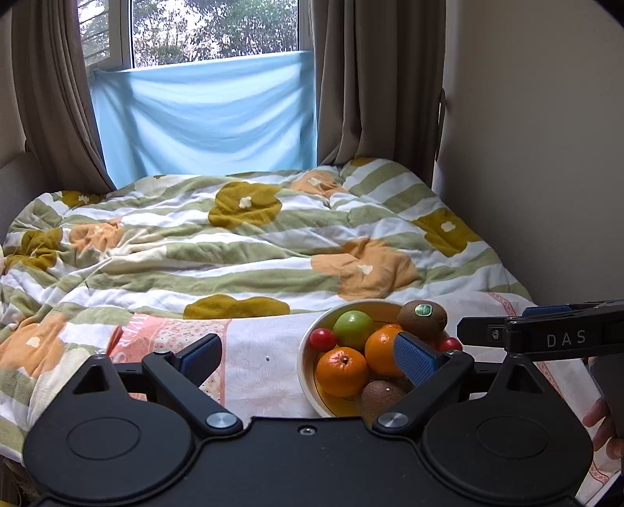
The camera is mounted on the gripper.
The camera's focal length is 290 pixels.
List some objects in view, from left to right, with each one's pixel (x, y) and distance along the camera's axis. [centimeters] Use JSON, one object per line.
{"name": "floral striped blanket", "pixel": [78, 267], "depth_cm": 76.8}
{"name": "light blue cloth", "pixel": [221, 117], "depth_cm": 127.7}
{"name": "red cherry tomato", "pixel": [320, 339], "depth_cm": 33.5}
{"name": "orange fruit", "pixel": [343, 372], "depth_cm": 29.6}
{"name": "green lime", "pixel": [352, 329], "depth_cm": 33.7}
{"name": "brown kiwi", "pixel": [377, 396], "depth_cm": 27.4}
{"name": "brown curtain", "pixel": [379, 63], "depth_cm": 97.1}
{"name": "orange fruit", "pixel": [379, 352], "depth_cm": 29.7}
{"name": "round bowl", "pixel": [382, 312], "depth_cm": 39.6}
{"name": "brown kiwi", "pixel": [426, 320], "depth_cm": 33.1}

